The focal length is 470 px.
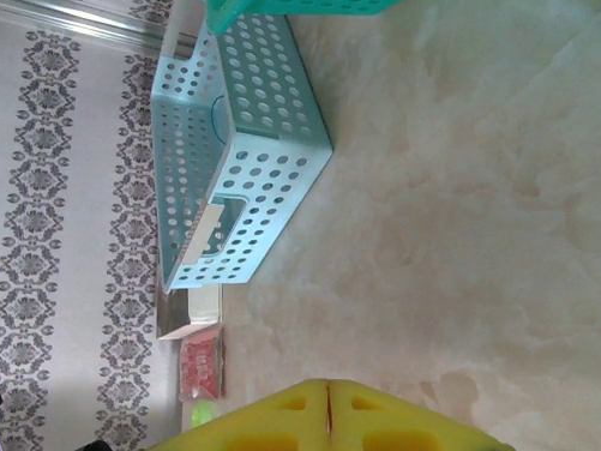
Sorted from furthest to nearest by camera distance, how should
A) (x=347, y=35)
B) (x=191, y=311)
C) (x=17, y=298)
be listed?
(x=17, y=298) → (x=191, y=311) → (x=347, y=35)

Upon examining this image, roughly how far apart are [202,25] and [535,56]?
1.385 ft

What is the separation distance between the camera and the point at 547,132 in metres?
0.194

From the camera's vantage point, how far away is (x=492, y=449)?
6.4cm

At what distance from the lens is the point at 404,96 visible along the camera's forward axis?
0.923 ft

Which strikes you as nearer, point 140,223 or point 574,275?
point 574,275

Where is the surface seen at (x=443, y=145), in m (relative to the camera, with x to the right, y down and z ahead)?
(0.077, -0.043, 0.250)

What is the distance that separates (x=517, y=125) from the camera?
0.682 ft

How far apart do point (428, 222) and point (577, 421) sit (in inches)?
4.62

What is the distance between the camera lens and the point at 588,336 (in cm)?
17.2

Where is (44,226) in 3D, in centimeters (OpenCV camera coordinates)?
(-35.8, 0.1, 67.4)

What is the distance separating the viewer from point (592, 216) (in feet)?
0.572

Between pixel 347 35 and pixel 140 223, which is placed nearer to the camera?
pixel 347 35

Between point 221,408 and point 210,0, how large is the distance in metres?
0.413

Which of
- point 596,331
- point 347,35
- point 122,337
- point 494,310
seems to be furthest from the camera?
point 122,337

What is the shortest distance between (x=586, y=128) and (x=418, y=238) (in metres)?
0.105

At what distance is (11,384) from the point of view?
63.5 centimetres

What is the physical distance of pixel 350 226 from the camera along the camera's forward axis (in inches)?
12.70

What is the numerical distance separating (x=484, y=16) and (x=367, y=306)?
177mm

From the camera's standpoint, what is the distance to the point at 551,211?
0.190 m

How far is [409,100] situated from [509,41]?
71 mm

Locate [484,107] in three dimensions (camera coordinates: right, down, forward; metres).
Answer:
(0.090, -0.058, 0.226)

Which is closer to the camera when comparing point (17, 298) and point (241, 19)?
point (241, 19)
